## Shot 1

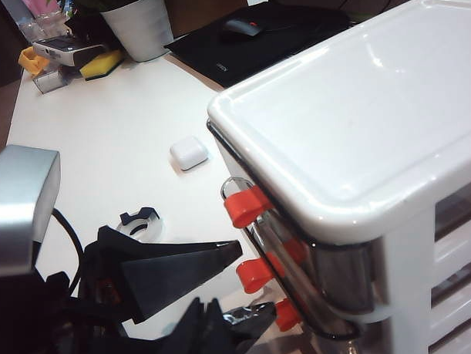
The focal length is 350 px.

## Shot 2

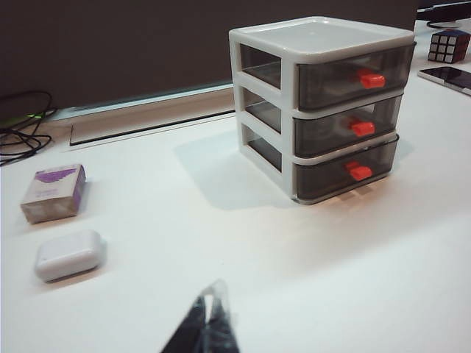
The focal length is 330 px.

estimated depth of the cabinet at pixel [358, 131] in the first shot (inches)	5.4
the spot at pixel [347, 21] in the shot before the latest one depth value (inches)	25.2
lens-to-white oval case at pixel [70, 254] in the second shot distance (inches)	11.9
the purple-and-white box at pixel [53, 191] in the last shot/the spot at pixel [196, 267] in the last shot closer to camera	spot at pixel [196, 267] in the last shot
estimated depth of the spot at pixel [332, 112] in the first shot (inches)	6.0
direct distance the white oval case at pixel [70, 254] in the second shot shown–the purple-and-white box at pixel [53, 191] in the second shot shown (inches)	4.3
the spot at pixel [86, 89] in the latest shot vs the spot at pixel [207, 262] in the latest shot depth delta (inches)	12.5
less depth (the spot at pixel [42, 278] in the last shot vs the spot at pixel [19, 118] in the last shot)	spot at pixel [42, 278] in the last shot
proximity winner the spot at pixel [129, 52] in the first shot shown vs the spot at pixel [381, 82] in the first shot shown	spot at pixel [381, 82] in the first shot shown
